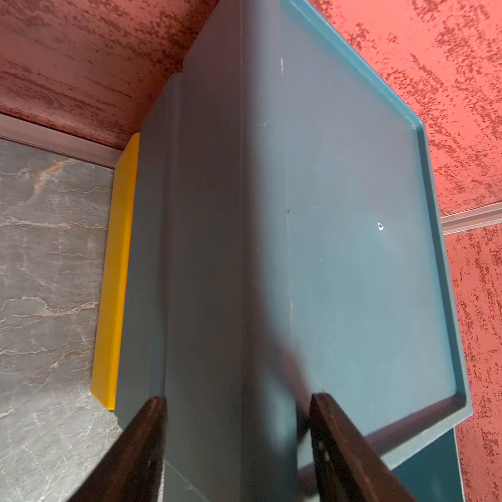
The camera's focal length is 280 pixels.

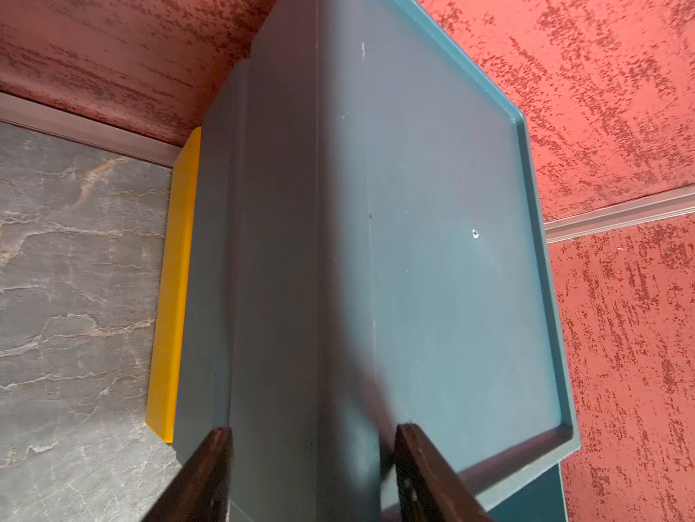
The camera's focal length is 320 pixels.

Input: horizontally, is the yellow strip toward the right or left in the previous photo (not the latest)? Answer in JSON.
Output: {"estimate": "left"}
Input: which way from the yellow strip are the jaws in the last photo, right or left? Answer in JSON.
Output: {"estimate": "right"}
